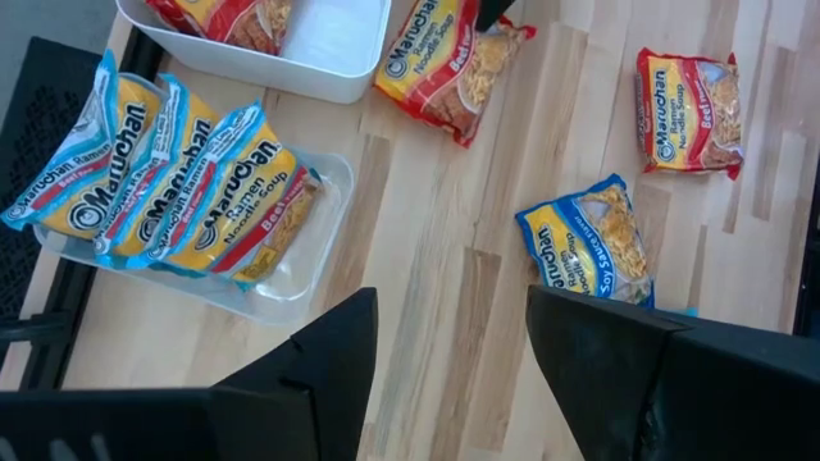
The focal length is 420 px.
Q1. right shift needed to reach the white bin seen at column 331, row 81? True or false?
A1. false

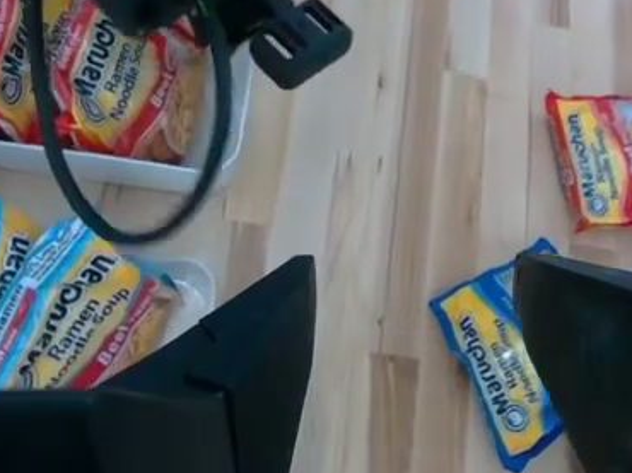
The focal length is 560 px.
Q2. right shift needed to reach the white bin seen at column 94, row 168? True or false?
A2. false

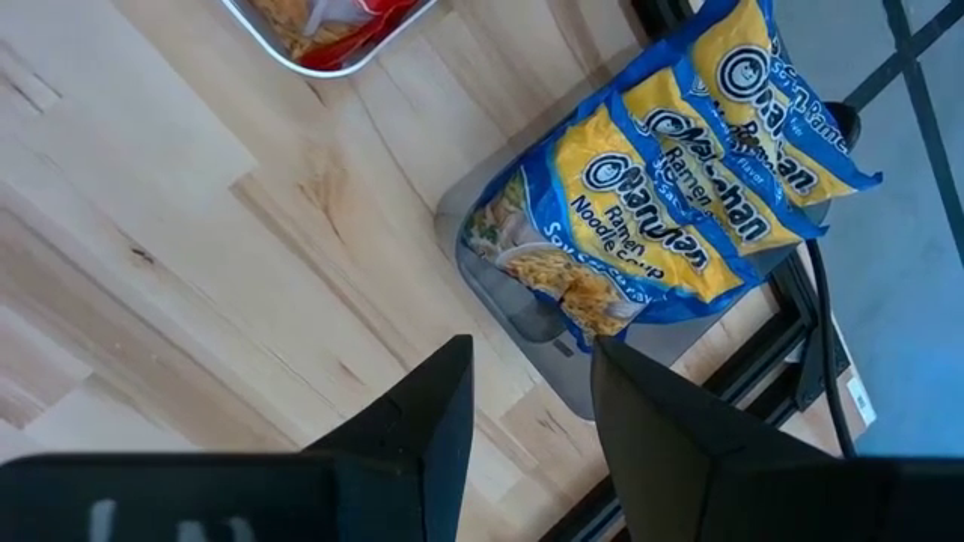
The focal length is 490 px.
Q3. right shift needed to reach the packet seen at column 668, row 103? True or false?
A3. true

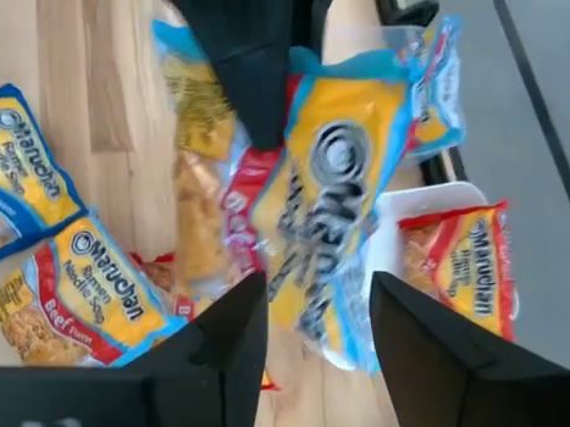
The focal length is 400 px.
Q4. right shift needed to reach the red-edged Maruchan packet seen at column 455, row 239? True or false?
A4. true

